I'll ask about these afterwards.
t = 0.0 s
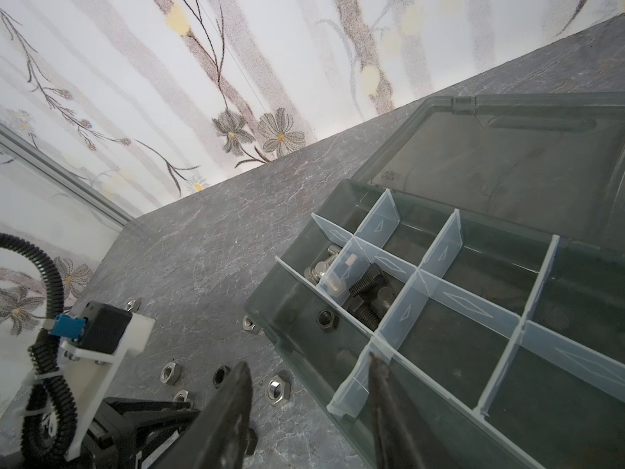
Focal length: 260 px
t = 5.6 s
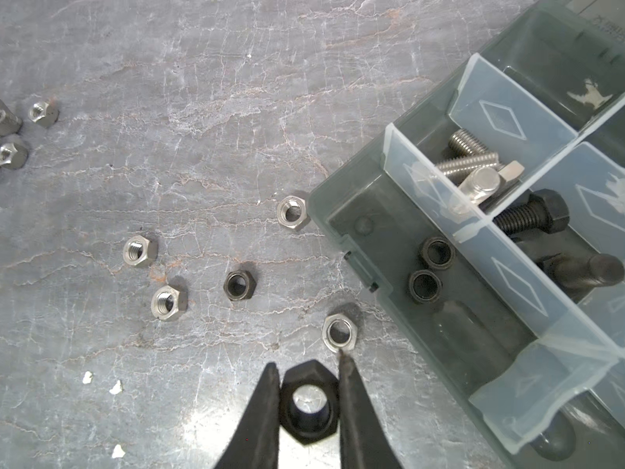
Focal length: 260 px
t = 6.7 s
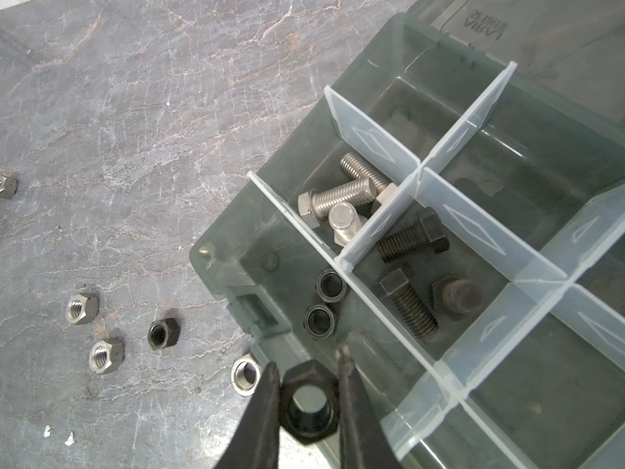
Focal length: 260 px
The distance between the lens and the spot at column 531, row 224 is 0.160 metres.
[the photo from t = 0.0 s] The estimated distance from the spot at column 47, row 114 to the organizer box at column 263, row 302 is 0.688 metres.
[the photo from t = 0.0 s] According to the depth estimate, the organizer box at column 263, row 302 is 0.314 metres from the camera.
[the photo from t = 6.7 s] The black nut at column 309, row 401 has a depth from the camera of 0.077 metres.
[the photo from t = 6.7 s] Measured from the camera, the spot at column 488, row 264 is 0.162 metres away.
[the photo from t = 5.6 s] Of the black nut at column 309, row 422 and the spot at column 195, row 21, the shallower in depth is the black nut at column 309, row 422.
